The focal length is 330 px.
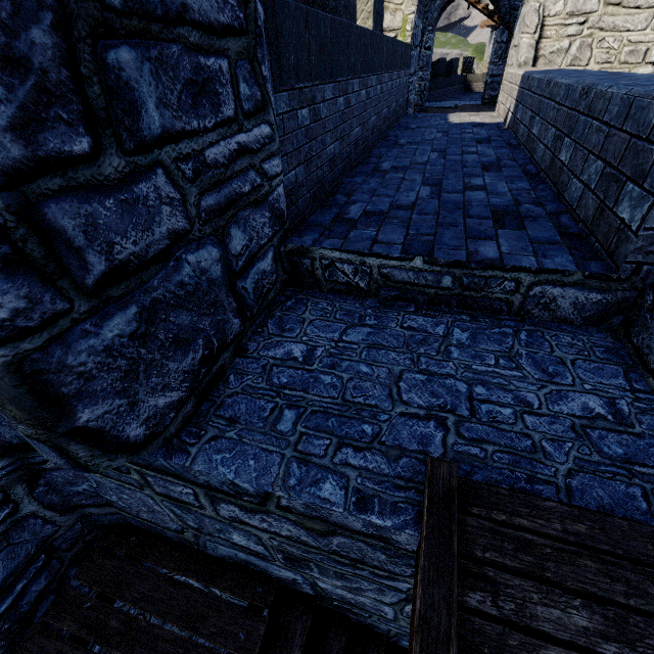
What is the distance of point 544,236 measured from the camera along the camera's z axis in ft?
9.58

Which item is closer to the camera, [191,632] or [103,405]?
[103,405]

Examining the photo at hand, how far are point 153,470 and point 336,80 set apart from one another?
4.35 meters

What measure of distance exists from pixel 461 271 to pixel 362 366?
3.77 feet

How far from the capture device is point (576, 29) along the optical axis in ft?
27.2

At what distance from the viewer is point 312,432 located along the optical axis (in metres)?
2.00

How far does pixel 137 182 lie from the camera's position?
1.45 metres

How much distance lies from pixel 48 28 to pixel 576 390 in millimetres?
3087

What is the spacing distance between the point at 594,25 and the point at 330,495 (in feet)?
41.1

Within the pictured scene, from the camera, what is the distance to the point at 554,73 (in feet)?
17.7

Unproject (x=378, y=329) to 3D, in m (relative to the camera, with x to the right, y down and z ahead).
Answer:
(0.43, 0.02, 2.72)

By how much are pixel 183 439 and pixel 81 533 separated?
237cm

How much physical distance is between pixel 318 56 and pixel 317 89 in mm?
267

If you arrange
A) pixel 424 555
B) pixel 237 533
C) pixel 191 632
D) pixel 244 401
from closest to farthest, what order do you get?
pixel 424 555
pixel 244 401
pixel 237 533
pixel 191 632

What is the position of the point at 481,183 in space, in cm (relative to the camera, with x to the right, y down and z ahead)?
(203, -189, 430)

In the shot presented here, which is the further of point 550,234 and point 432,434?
point 550,234

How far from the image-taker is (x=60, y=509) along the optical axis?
2949 mm

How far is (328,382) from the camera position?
230cm

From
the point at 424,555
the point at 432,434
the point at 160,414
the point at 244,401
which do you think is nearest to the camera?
the point at 424,555

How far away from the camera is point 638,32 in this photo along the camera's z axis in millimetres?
8031

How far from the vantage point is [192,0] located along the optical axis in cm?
159

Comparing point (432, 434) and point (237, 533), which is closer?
point (432, 434)

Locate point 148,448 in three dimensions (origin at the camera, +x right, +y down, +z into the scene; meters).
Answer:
(-0.98, 0.66, 1.79)
